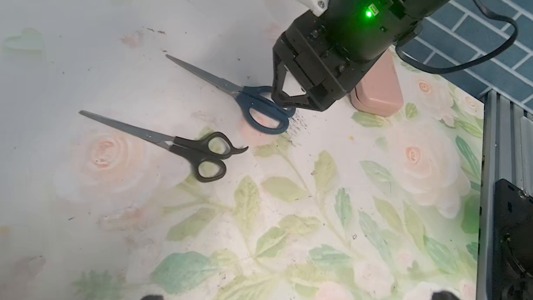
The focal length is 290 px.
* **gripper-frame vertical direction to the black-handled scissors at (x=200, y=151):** down
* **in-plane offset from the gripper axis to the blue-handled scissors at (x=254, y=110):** 5.1 cm left, 5.1 cm down
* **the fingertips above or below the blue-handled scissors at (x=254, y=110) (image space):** below
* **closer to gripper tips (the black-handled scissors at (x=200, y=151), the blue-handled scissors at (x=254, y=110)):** the black-handled scissors
